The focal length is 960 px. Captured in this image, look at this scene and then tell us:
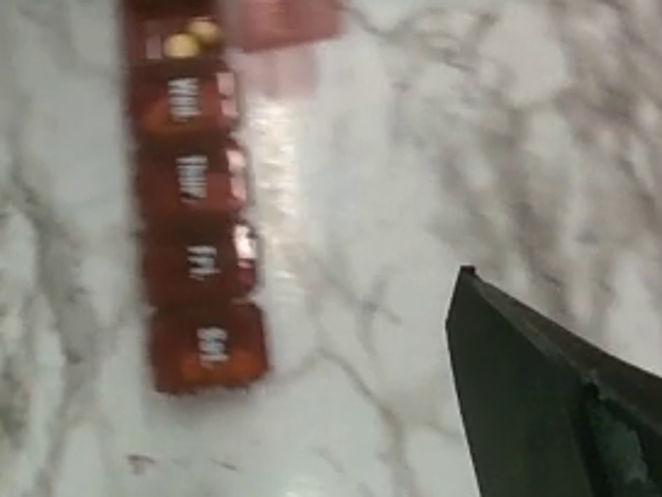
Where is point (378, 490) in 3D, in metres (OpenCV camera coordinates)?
(0.015, 0.084, 0.342)

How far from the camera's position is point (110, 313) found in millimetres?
335

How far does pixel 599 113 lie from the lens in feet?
1.247

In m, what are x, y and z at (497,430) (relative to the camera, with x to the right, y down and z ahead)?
(0.022, 0.024, 0.132)

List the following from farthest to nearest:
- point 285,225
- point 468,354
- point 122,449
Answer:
point 285,225 > point 122,449 > point 468,354

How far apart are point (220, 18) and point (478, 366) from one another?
23.1 centimetres

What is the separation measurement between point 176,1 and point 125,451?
0.160m

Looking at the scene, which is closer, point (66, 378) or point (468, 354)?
point (468, 354)

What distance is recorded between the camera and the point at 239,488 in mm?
334

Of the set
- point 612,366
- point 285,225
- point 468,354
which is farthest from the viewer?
point 285,225

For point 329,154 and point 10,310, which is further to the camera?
point 329,154

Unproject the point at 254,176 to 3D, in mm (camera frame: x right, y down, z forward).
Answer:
(-29, -27, 353)

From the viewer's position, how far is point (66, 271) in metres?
0.335

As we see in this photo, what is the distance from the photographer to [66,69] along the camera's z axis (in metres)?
0.347

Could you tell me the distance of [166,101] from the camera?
1.076 feet

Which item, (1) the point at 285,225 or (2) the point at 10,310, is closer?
(2) the point at 10,310

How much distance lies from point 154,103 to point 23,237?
0.223ft

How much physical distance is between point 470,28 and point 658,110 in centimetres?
7.9

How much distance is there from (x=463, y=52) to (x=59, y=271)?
17.5 centimetres

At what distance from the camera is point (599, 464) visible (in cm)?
9.9

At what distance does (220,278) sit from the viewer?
32.0 centimetres

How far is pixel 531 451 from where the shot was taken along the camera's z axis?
0.119 m

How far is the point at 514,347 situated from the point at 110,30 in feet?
0.883
